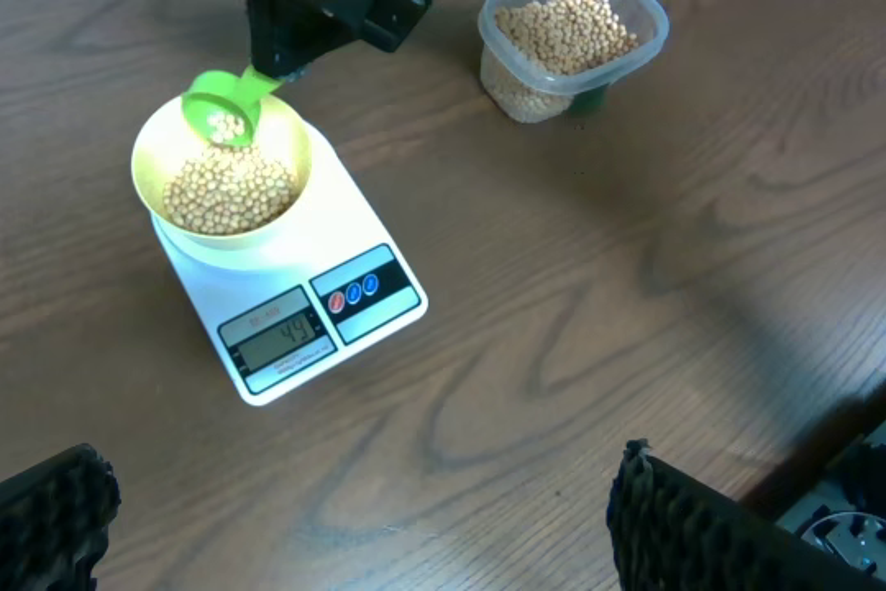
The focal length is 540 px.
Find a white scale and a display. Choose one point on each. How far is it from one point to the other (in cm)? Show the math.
White scale: pixel (304, 297), depth ≈ 38.1 cm
Display: pixel (289, 334), depth ≈ 37.3 cm
Offset in the image plane ≈ 2.7 cm
Depth offset = 38.1 - 37.3 = 0.8 cm
Distance = √(offset in the image plane² + depth offset²) = √(2.7² + 0.8²) = 2.8 cm
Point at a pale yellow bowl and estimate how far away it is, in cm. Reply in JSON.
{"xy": [169, 145], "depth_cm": 37.6}
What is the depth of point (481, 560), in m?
0.35
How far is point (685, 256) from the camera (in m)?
0.45
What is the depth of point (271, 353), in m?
0.37
